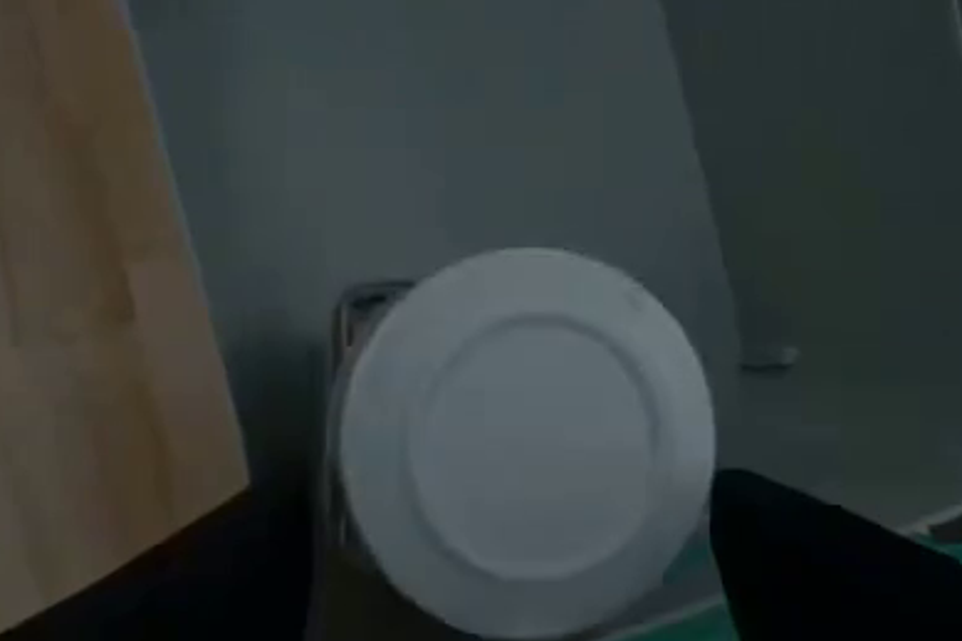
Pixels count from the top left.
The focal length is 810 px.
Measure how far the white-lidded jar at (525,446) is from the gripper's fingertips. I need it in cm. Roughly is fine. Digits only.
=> 2
